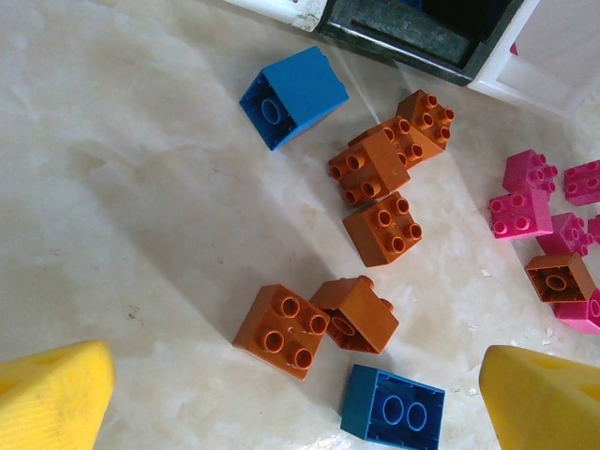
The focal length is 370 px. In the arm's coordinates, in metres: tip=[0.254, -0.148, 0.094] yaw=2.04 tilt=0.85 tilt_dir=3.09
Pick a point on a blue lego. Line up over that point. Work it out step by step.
Blue lego: at (292, 94)
Where the gripper would land: (204, 346)
Gap right in the image ≈ 0.023 m
Gap up in the image ≈ 0.115 m
Image right, in the arm's axes = (cos(yaw), sin(yaw)) = (cos(2.04), sin(2.04)) = (-0.452, 0.892)
Image up, in the arm's axes = (-sin(yaw), cos(yaw)) = (-0.892, -0.452)
Move = gap right × image right + gap up × image up = 0.023 × (-0.452, 0.892) + 0.115 × (-0.892, -0.452) = (-0.113, -0.031) m
Goal = tip + move = (0.254, -0.148) + (-0.113, -0.031) = (0.141, -0.179) m
Length of the move = √((-0.113)² + (-0.031)²) = 0.117 m
Lined up before moving (within 0.02 m)? 0.117 ≥ 0.02, so no
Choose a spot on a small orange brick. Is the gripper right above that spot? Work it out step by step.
Small orange brick: at (369, 171)
Where the gripper would land: (204, 346)
Gap right in the image ≈ 0.073 m
Gap up in the image ≈ 0.089 m
Image right, in the arm's axes = (cos(yaw), sin(yaw)) = (cos(2.04), sin(2.04)) = (-0.452, 0.892)
Image up, in the arm's axes = (-sin(yaw), cos(yaw)) = (-0.892, -0.452)
Move = gap right × image right + gap up × image up = 0.073 × (-0.452, 0.892) + 0.089 × (-0.892, -0.452) = (-0.112, 0.025) m
Goal = tip + move = (0.254, -0.148) + (-0.112, 0.025) = (0.142, -0.123) m
Length of the move = √((-0.112)² + 0.025²) = 0.115 m
Lined up (within 0.02 m)? 0.115 ≥ 0.02, so no
